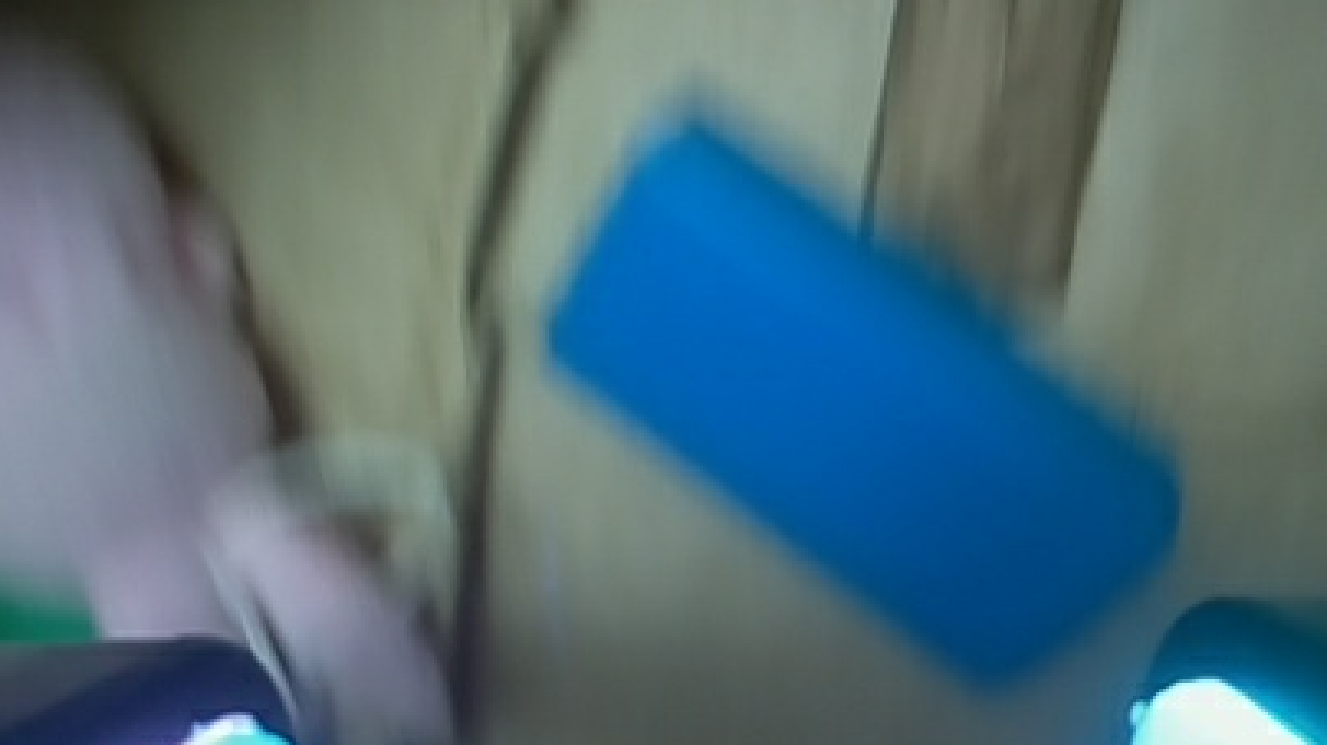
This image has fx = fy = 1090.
The real width of the blue block is roughly thirty millimetres.
The longest measurement of the blue block is around sixty millimetres.
As the crow flies, the blue block seen at (806, 362) to the pink plush toy seen at (11, 316) is seventy-nine millimetres.
